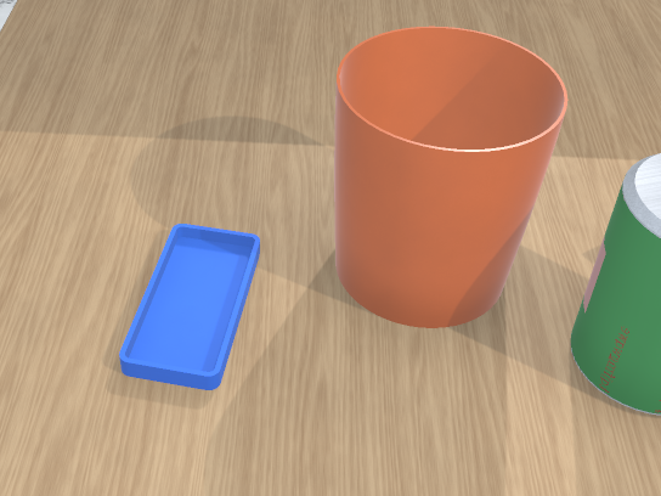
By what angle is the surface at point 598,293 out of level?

Roughly 90°

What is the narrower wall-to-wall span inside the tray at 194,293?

Roughly 5 centimeters

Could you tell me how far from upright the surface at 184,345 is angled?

Roughly 90°

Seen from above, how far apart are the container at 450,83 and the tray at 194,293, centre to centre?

Roughly 13 centimeters

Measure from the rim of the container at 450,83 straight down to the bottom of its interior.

Roughly 12 centimeters

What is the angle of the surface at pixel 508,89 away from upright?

Roughly 3°

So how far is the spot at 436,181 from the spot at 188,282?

Roughly 16 centimeters

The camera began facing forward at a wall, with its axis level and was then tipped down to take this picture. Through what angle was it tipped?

Roughly 43°

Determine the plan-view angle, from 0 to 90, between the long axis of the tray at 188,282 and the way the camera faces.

Roughly 5°

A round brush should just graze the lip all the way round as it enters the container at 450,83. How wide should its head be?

Roughly 11 centimeters

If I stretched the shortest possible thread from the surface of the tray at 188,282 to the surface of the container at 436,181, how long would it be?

Roughly 4 centimeters

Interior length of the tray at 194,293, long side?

Roughly 10 centimeters

